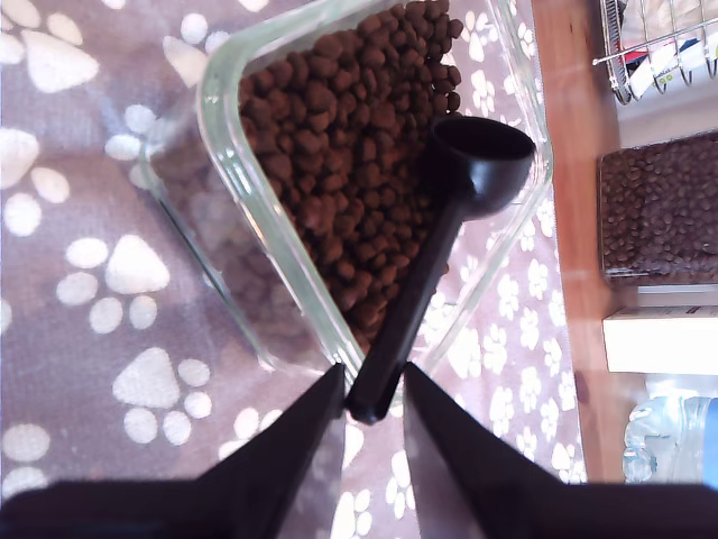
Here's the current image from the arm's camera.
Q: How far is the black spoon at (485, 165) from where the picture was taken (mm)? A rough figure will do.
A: 184 millimeters.
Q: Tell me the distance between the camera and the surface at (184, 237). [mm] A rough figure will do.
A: 172 millimeters.
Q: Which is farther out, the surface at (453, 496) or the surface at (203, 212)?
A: The surface at (203, 212).
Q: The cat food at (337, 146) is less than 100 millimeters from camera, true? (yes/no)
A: No.
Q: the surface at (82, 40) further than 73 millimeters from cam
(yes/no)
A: Yes.
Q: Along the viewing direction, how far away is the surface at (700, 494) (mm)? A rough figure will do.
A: 56 millimeters.
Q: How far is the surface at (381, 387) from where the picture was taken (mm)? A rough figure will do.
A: 117 millimeters.
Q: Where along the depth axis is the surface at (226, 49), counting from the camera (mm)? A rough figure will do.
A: 124 millimeters.
